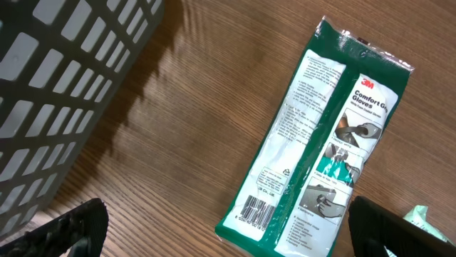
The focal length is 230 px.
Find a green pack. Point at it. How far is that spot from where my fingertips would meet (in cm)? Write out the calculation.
Where the fingertips would meet: at (226, 211), depth ~ 9.5 cm
Green pack: at (281, 221), depth ~ 27.2 cm
Forward = object depth - fingertip depth = 27.2 - 9.5 = 17.7 cm
Right of the fingertips ~ 6.2 cm
Down from the fingertips ~ 7.5 cm
Straight-line distance = sqrt(forward**2 + right**2 + down**2) = sqrt(17.7**2 + 6.2**2 + 7.5**2) = 20.2 cm
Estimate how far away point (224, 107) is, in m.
0.29
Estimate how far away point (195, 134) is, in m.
0.29
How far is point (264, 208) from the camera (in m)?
0.27
